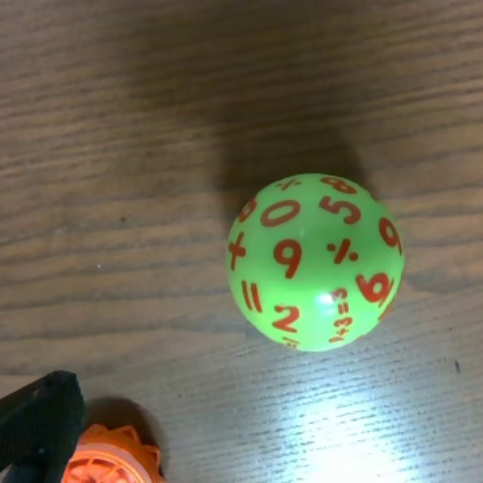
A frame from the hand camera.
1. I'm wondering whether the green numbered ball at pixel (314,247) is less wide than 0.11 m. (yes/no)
yes
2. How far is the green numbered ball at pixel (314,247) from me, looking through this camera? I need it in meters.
0.135 m
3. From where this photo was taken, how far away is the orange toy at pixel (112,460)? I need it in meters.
0.183 m
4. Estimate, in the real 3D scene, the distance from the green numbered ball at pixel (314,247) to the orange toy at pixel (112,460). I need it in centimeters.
13.2 cm
